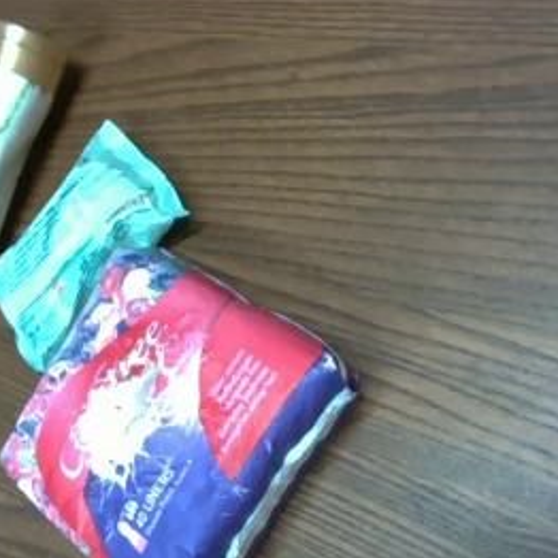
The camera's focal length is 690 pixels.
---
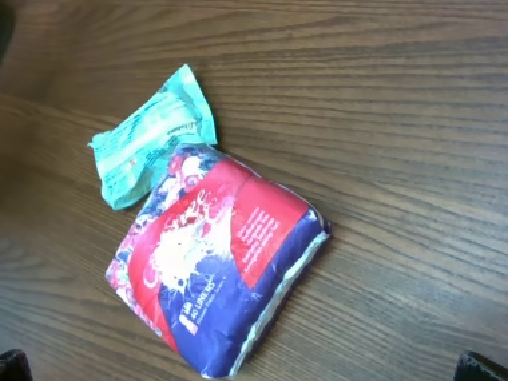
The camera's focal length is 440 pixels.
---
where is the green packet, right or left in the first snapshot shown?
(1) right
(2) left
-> 2
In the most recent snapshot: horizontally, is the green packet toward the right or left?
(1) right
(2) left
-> 2
